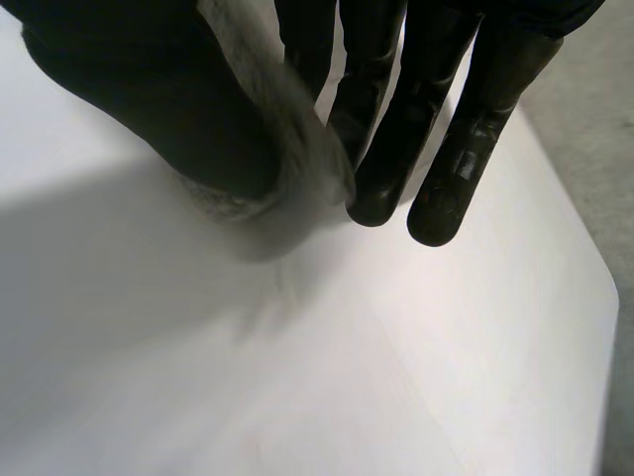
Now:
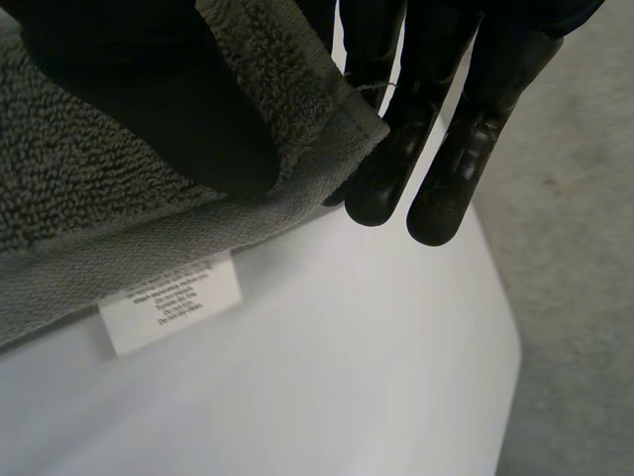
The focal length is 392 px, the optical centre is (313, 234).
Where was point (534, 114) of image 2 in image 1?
[601, 64]
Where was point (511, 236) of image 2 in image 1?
[592, 184]
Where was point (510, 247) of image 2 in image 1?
[593, 195]
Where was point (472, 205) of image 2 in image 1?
[548, 160]
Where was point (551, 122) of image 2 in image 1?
[620, 68]
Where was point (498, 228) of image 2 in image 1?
[578, 178]
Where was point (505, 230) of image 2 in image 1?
[585, 179]
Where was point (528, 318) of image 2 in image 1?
[621, 262]
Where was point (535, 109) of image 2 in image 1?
[602, 59]
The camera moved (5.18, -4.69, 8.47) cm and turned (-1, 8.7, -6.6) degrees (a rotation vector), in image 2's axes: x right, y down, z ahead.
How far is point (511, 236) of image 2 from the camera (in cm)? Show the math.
In image 1: (592, 184)
Lens distortion: small
Corrected for the turn = (592, 184) rotated by (1, -8.7, 6.6) degrees = (515, 208)
Parallax in y = 208 - 236 = -28 px
Pixels from centre = 208 - 234 = -26 px
Depth = (focal length × move down - pixels from centre × move ahead) / parallax = (392 × (-4.69) - (-26) × 8.47) / (-28) = (-1838.48 - (-220.22)) / (-28) = -1618.26 / (-28) = 57.8 cm
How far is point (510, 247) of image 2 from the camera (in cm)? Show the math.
In image 1: (593, 195)
Lens distortion: small
Corrected for the turn = (593, 195) rotated by (1, -8.7, 6.6) degrees = (514, 218)
Parallax in y = 218 - 247 = -29 px
Pixels from centre = 218 - 234 = -16 px
Depth = (focal length × move down - pixels from centre × move ahead) / parallax = (392 × (-4.69) - (-16) × 8.47) / (-29) = (-1838.48 - (-135.52)) / (-29) = -1702.96 / (-29) = 58.7 cm
